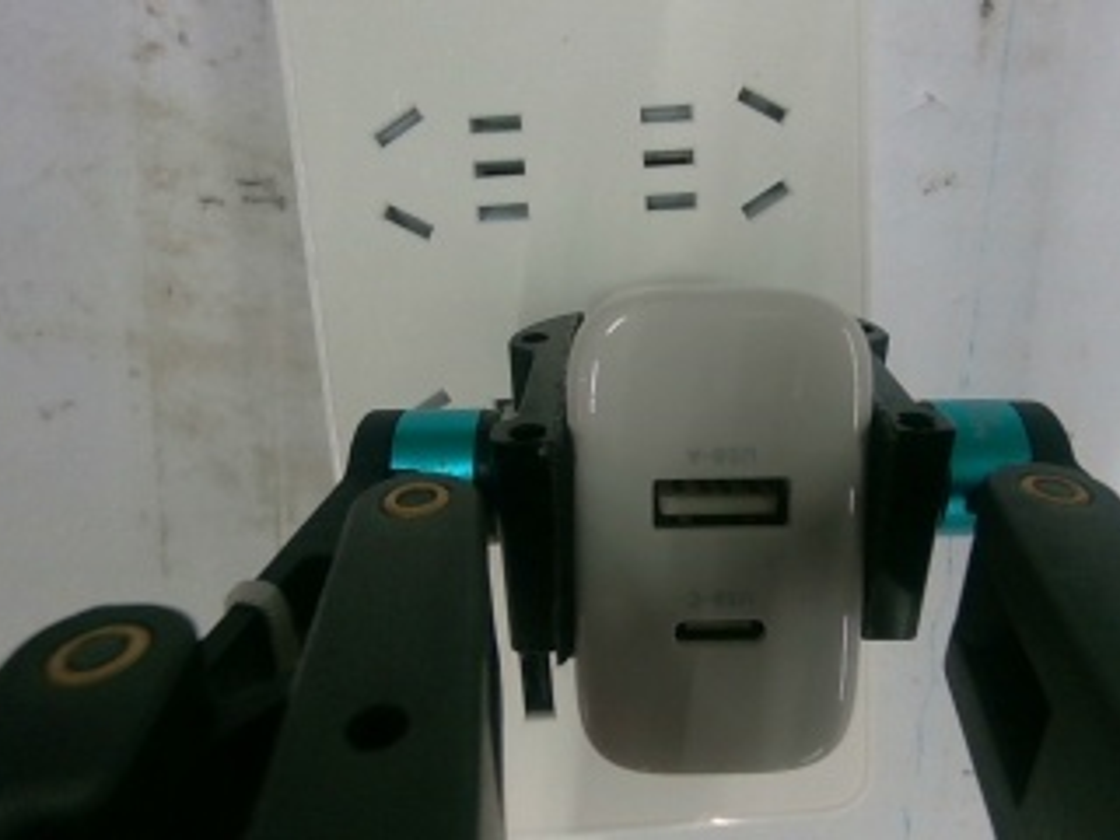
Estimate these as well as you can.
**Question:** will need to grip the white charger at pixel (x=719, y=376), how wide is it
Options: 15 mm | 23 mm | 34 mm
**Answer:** 34 mm

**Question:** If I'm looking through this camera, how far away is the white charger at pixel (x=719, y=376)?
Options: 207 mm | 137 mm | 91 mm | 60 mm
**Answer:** 91 mm

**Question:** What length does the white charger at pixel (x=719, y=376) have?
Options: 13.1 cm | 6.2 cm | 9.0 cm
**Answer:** 6.2 cm

